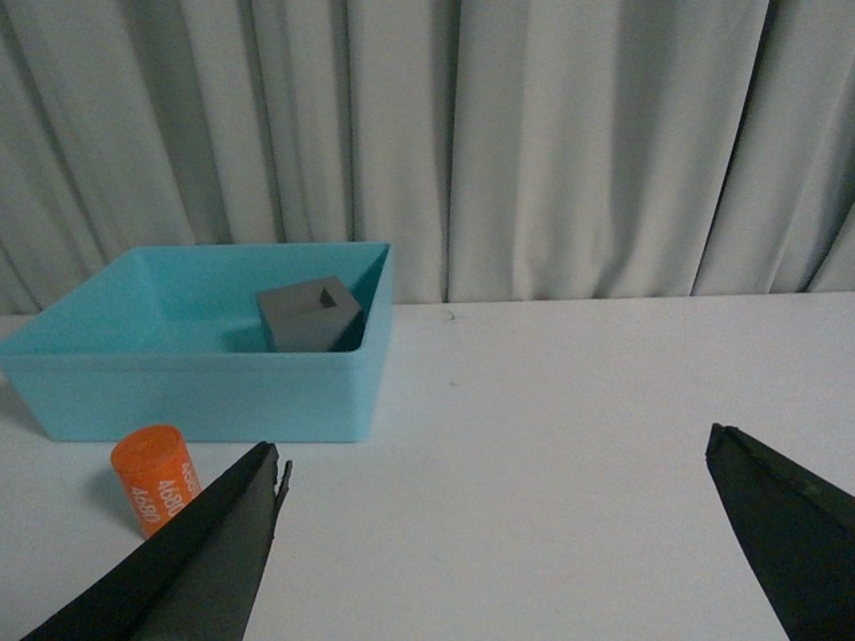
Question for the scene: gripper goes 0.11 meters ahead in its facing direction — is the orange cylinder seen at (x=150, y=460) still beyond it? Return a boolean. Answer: true
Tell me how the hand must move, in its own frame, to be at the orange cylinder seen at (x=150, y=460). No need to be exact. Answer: left by 8 inches, down by 7 inches, forward by 7 inches
